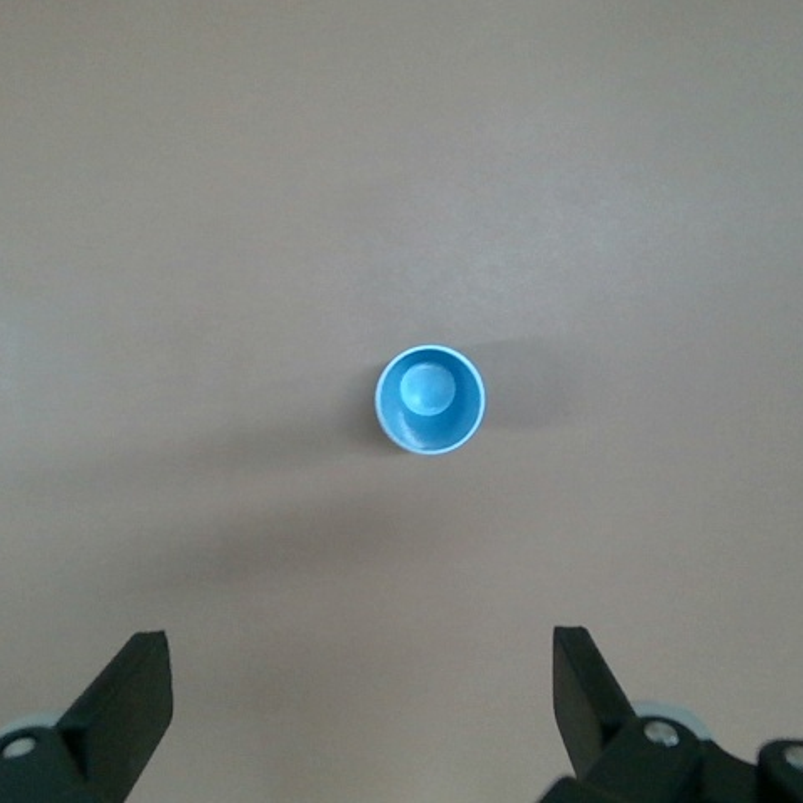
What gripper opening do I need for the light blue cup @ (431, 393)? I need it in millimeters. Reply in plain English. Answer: In reality, the light blue cup @ (431, 393) is 90 mm wide.
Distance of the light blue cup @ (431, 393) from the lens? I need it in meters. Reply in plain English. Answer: The estimated depth of the light blue cup @ (431, 393) from the camera is 0.566 m.
